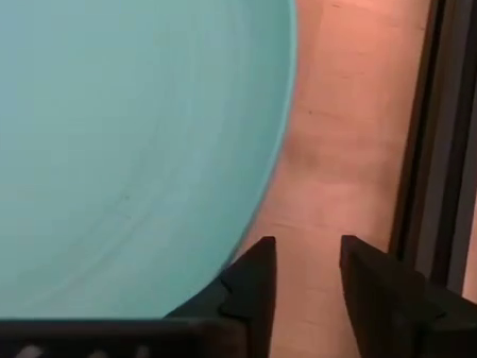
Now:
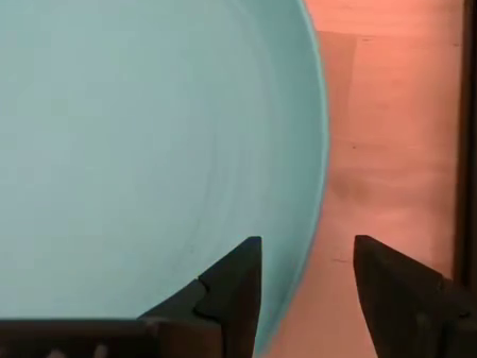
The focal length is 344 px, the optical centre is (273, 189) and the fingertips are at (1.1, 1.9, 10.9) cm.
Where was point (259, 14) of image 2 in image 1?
out of view
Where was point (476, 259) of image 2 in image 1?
[413, 238]
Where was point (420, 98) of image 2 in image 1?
[380, 75]
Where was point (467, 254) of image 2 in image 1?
[405, 233]
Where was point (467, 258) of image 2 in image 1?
[403, 239]
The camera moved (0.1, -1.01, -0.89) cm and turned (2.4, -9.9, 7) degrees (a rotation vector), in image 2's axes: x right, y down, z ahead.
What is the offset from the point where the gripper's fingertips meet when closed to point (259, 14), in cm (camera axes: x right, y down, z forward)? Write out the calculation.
In image 1: out of view, so can't triangulate
Depth: about 14.7 cm
Right of the camera = (x - centre x) * depth / focal length = (259 - 273) * 14.7 / 344 = -0.6 cm
Down from the camera = (y - centre y) * depth / focal length = (14 - 189) * 14.7 / 344 = -7.5 cm
From the fingertips = (right, down, depth) - fingertips = (-0.6, -7.5, 14.7) - (1.1, 1.9, 10.9) = (-1.7, -9.4, 3.8) cm
Is that point where the fingertips would close? no
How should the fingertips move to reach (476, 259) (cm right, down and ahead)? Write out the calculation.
In image 1: (413, 238)
Lens distortion: small
Without the rotation = (413, 238) rotated by (-2.4, 9.9, -7) degrees = (496, 235)
Parallax in y = 235 - 259 = -24 px
Pixels from centre = 235 - 189 = 46 px
Depth = (focal length * move down - pixels from centre * move ahead) / parallax = (344 * (-1.01) - 46 * (-0.89)) / (-24) = (-347.44 - (-40.94)) / (-24) = -306.5 / (-24) = 12.8 cm
Right of the camera = (x - centre x) * depth / focal length = (476 - 273) * 12.8 / 344 = 7.6 cm
Down from the camera = (y - centre y) * depth / focal length = (259 - 189) * 12.8 / 344 = 2.6 cm
From the fingertips = (right, down, depth) - fingertips = (7.6, 2.6, 12.8) - (1.1, 1.9, 10.9) = (6.5, 0.7, 1.9) cm
Is that point where the fingertips would close? no
